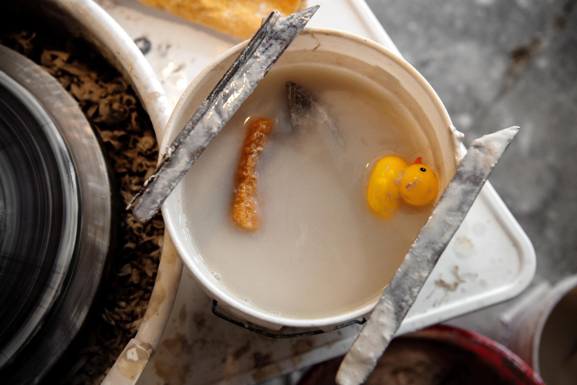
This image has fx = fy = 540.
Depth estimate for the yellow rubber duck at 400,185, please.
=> 42.9 cm
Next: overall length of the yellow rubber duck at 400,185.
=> 5.7 cm
